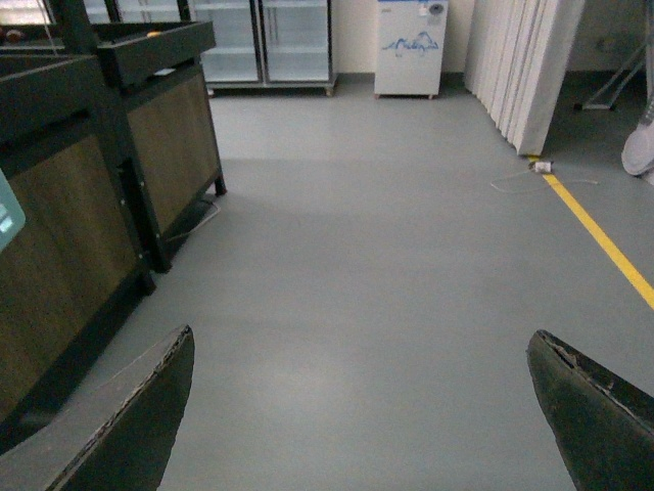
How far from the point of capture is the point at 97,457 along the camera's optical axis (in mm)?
64

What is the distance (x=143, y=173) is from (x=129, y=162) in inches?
2.47

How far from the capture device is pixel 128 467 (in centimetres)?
7.2

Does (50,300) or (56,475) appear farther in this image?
(50,300)

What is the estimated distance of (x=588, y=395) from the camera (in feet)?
0.26

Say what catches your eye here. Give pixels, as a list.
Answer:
- dark wood-panelled stand [113, 153]

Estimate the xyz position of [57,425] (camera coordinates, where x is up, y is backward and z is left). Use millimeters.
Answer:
(-28, -66, 44)

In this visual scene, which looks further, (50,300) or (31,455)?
(50,300)

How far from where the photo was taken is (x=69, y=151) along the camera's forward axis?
96.7 cm

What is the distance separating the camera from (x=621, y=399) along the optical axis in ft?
0.24

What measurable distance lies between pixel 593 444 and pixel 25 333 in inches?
41.44

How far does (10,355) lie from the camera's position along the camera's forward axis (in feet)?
2.71

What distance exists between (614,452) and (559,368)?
1.8 centimetres

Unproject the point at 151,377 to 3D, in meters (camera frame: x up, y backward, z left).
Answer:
(-0.024, -0.078, 0.034)

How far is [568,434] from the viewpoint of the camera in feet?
0.28

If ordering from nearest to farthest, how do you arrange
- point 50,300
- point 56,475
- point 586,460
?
point 56,475 < point 586,460 < point 50,300

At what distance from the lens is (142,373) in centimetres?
7.8

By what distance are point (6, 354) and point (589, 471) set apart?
1.03 meters
